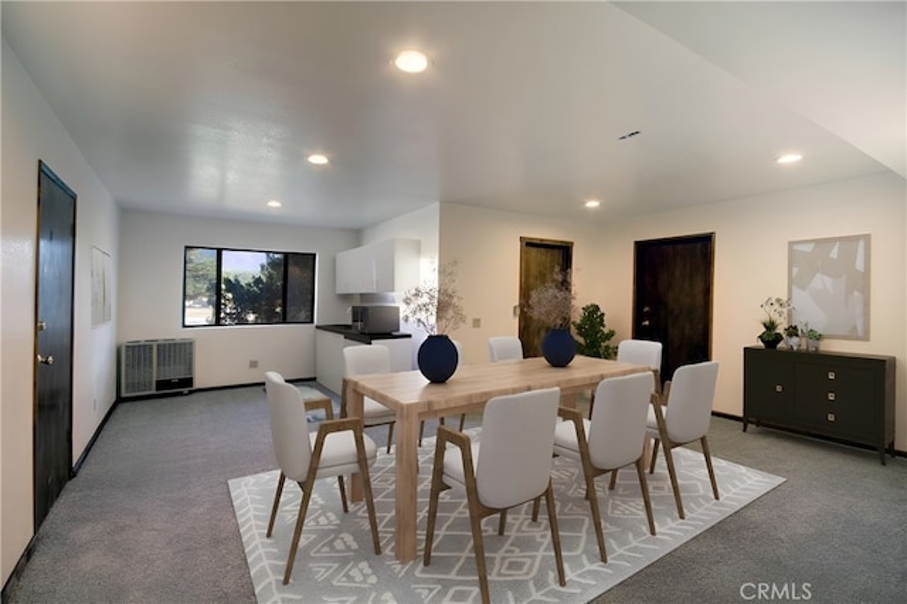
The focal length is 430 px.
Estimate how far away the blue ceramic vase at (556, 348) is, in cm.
325.2
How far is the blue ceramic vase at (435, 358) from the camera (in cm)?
261.5
